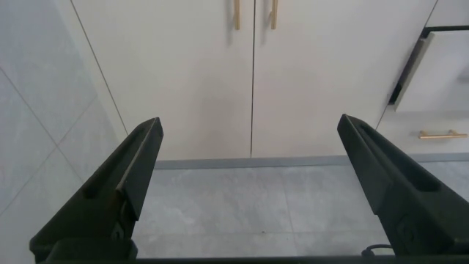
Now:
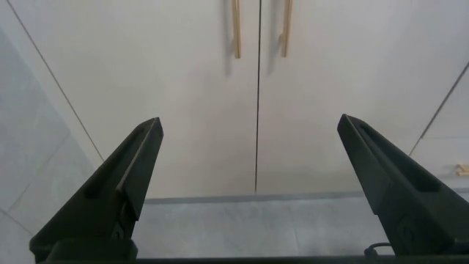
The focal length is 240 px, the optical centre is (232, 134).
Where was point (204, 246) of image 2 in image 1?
[205, 204]
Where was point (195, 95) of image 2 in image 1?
[202, 62]
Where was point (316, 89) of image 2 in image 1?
[299, 58]
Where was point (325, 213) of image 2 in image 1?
[311, 177]
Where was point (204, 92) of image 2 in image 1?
[209, 59]
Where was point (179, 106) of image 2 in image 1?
[189, 71]
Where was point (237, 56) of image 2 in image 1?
[237, 28]
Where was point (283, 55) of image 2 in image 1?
[273, 27]
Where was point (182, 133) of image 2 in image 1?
[191, 96]
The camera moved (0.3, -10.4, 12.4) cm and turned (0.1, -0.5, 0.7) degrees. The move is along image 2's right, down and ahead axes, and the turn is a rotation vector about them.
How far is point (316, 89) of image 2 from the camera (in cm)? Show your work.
In image 1: (299, 58)
Lens distortion: small
Corrected for the turn = (299, 58) rotated by (-0.1, 0.5, -0.7) degrees = (300, 57)
Disparity in y = 57 - 89 = -32 px
Pixels from centre = 57 - 134 = -77 px
Depth = (focal length · move down - pixels from centre · move ahead) / disparity = (240 · (-10.4) - (-77) · 12.4) / (-32) = (-2496 - (-954.8)) / (-32) = -1541.2 / (-32) = 48.2 cm
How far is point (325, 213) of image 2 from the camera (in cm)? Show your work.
In image 1: (311, 177)
Lens distortion: small
Corrected for the turn = (311, 177) rotated by (-0.1, 0.5, -0.7) degrees = (314, 177)
Disparity in y = 177 - 213 = -36 px
Pixels from centre = 177 - 134 = 43 px
Depth = (focal length · move down - pixels from centre · move ahead) / disparity = (240 · (-10.4) - 43 · 12.4) / (-36) = (-2496 - 533.2) / (-36) = -3029.2 / (-36) = 84.1 cm
